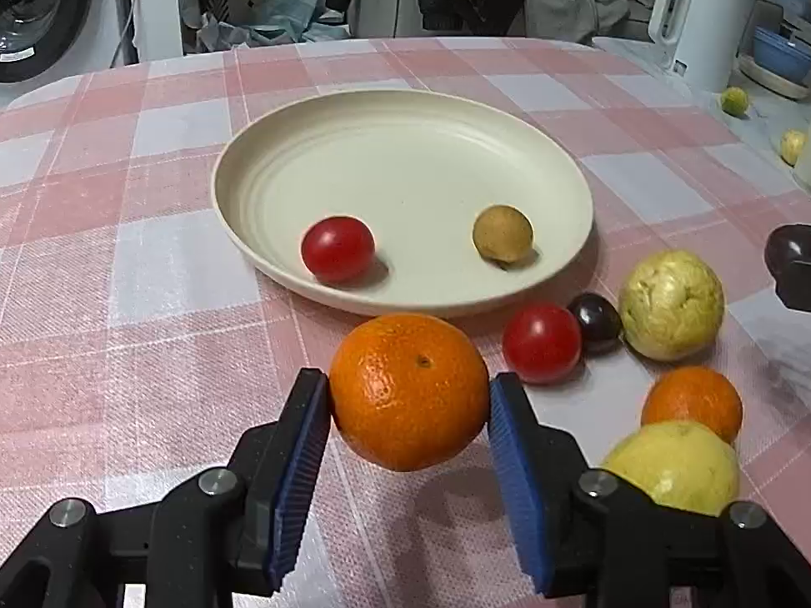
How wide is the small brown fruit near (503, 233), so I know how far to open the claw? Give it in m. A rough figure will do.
0.04 metres
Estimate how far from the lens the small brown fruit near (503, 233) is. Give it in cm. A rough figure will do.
28 centimetres
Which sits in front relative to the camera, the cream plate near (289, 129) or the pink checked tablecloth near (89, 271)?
The pink checked tablecloth
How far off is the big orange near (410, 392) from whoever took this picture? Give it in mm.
121 millimetres
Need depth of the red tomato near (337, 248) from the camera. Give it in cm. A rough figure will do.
26 centimetres
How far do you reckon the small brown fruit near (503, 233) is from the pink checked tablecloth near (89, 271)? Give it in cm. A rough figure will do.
25 centimetres
